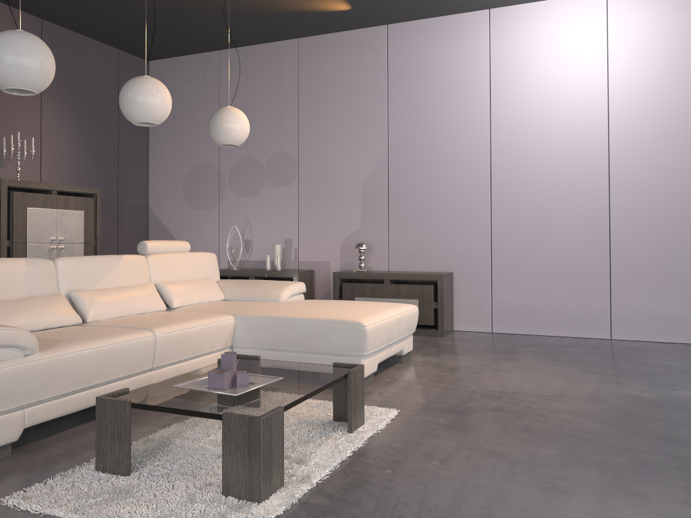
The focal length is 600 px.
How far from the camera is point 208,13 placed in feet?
18.5

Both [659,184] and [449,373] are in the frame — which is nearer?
[449,373]

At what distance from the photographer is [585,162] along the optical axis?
17.1 feet

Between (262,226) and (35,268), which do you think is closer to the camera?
(35,268)

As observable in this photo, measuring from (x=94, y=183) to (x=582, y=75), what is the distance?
4934mm

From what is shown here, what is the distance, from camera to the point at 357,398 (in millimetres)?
2657

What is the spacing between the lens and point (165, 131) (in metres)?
7.00

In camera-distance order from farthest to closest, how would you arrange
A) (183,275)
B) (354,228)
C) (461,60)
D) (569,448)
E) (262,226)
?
(262,226)
(354,228)
(461,60)
(183,275)
(569,448)

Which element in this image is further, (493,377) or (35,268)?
(493,377)

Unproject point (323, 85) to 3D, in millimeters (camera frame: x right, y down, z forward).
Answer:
(-228, -1498, 6209)

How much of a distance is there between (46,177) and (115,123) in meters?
1.13

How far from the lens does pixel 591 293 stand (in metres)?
5.17

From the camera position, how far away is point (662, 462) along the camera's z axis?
89.8 inches

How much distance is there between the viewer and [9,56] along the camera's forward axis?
270 cm

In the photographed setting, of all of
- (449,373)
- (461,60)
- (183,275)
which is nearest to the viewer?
(449,373)

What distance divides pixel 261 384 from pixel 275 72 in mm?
4709

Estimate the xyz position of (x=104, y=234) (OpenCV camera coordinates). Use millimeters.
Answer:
(-2602, 53, 6465)

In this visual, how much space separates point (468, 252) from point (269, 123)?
255cm

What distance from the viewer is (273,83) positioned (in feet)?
21.1

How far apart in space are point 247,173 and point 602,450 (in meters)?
4.88

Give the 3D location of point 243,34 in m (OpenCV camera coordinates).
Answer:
(-1.06, -2.03, 6.22)

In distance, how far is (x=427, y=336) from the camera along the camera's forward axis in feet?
17.3

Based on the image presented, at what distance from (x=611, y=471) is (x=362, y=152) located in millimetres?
4261
